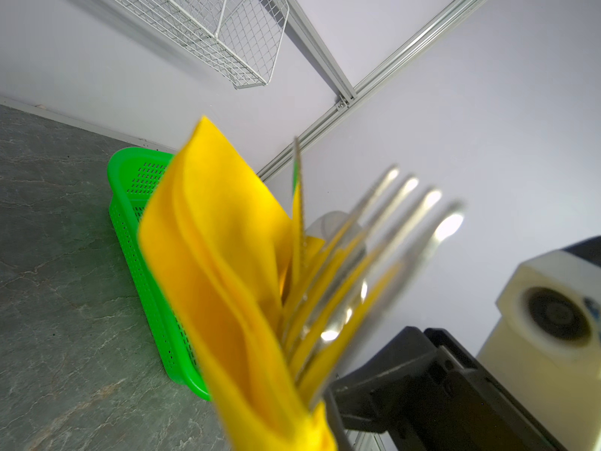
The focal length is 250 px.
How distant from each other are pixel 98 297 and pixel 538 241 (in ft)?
2.85

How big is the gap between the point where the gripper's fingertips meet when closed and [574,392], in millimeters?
113

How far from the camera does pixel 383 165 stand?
0.75 metres

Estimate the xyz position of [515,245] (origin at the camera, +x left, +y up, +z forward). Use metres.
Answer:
(-0.504, -0.045, 0.627)

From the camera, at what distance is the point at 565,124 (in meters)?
0.58

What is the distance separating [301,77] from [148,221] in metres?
0.67

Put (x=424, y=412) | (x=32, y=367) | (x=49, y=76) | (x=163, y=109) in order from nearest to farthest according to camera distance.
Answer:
(x=424, y=412) → (x=32, y=367) → (x=49, y=76) → (x=163, y=109)

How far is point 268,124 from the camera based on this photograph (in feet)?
2.37

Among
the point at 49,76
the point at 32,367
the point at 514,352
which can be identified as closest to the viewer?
the point at 514,352

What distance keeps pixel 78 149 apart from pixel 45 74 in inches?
4.27

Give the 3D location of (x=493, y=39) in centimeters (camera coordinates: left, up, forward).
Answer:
(-46.5, 42.2, 63.4)

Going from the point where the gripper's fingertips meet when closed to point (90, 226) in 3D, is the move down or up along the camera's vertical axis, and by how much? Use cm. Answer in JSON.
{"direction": "up", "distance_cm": 4.8}

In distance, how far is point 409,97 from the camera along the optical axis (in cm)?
71.5

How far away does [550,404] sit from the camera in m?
0.12

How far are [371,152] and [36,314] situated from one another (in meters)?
0.77

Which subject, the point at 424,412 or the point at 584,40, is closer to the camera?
the point at 424,412

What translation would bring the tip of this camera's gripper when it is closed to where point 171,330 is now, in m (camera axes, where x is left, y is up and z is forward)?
(0.151, -0.069, 0.205)

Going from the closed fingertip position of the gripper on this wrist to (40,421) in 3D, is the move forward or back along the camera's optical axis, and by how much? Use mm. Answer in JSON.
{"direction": "forward", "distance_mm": 152}

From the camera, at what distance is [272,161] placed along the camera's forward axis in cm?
88.1

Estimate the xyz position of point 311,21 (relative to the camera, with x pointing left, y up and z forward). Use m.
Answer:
(-0.020, 0.378, 0.499)

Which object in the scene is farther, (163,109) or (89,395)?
(163,109)

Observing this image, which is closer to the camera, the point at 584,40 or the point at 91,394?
the point at 91,394

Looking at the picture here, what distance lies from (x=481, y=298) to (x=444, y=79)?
0.53 m

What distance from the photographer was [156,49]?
42.4 centimetres

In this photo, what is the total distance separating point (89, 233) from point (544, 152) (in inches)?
35.94

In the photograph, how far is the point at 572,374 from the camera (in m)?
0.10

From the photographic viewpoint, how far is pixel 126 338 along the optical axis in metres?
0.34
